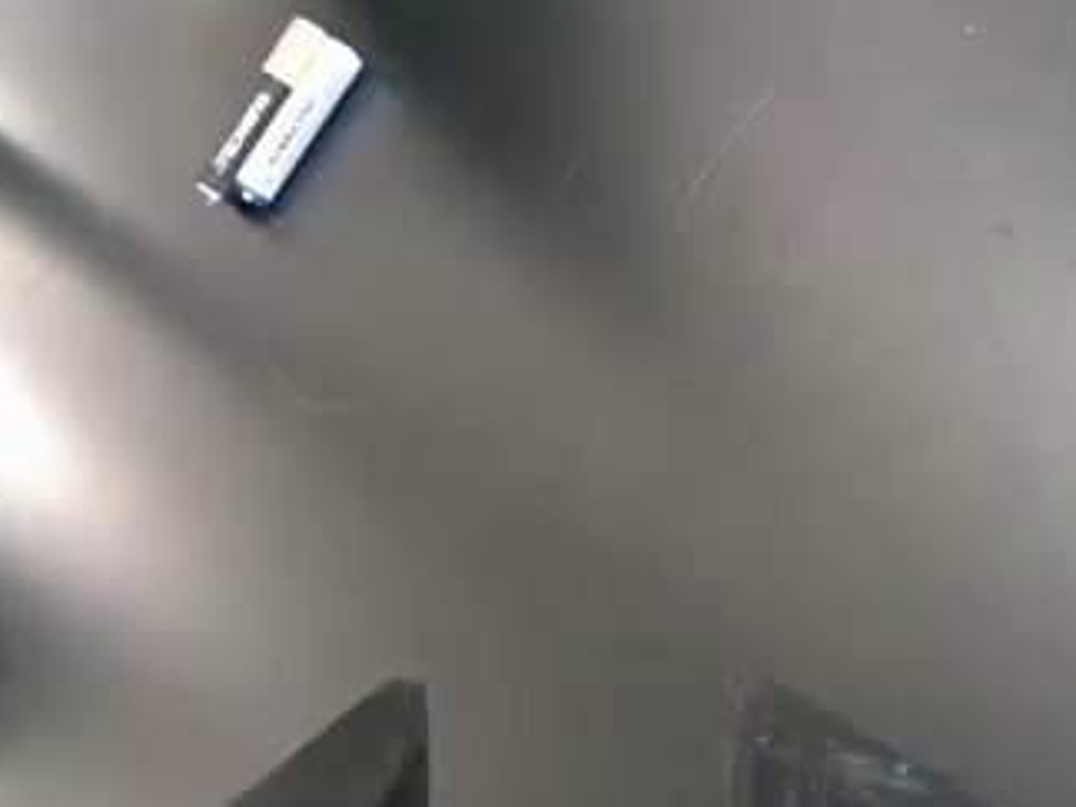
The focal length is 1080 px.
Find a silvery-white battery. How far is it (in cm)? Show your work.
Pixel: (310, 71)
Edges: (224, 202), (332, 38)
Size in pixels = √((332 - 224)² + (202 - 38)²) = 196 px
Actual size ≈ 4.7 cm
Distance from the camera = focal length · actual size / size in pixels = 1080 · 4.7 / 196 = 25.9 cm
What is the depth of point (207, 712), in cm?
22.0
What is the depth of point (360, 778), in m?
0.082
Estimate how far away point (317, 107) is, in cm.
26.1
